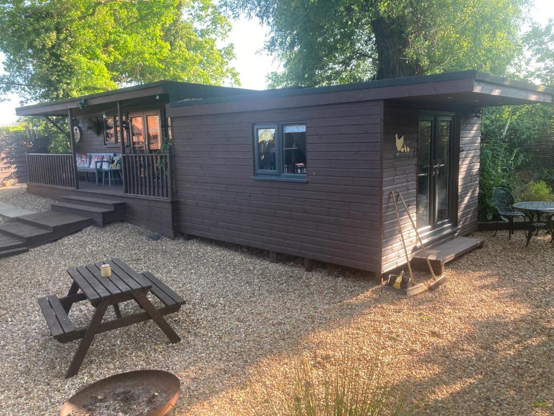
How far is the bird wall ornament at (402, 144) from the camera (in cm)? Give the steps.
Endpoints: (396, 133), (397, 157)
Actual size ≈ 32.3 cm
Size in pixels = √((397 − 396)² + (157 − 133)²) = 24 px
Focal length ≈ 440 px
Distance = focal length × actual size / size in pixels = 440 × 32.3 / 24 = 592.2 cm
